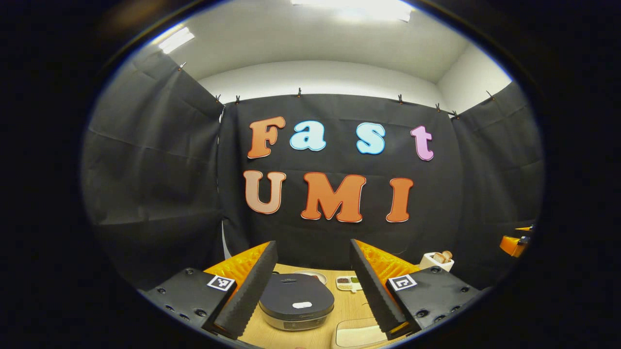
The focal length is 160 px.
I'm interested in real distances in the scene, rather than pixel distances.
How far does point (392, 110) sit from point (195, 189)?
4.867 feet

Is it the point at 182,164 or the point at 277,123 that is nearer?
the point at 182,164

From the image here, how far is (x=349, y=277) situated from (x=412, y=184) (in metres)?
0.736

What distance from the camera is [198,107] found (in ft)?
2.538

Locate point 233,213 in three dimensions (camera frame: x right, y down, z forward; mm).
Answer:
(-592, 310, 1039)

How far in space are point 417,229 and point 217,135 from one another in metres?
1.652

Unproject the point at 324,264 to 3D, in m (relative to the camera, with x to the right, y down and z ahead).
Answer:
(0.080, 0.642, 0.854)

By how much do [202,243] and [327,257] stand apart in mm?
852

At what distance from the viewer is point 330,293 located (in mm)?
345

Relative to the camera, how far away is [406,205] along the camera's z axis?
0.820 metres

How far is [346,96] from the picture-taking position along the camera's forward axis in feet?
3.198

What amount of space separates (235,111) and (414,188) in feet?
4.945

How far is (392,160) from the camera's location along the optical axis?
2.853 ft

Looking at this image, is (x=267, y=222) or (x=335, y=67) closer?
(x=267, y=222)

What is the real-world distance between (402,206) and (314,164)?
0.633 meters

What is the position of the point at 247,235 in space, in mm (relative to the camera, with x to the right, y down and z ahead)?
(-500, 509, 1050)

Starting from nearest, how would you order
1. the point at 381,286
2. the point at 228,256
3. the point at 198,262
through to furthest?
the point at 381,286 < the point at 198,262 < the point at 228,256

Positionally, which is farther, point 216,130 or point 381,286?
point 216,130

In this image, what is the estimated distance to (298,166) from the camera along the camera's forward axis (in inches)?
37.50

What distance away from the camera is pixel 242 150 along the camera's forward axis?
103.6 centimetres

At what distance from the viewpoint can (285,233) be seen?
0.920 metres

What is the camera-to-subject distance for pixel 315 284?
397 millimetres

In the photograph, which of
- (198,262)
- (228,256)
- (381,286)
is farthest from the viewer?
(228,256)
